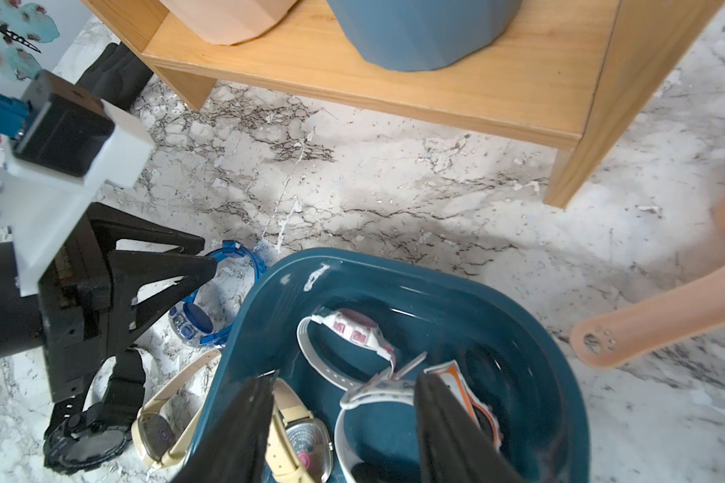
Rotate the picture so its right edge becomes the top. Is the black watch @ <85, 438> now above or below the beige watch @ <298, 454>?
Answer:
below
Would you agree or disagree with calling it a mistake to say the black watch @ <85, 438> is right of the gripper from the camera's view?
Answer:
agree
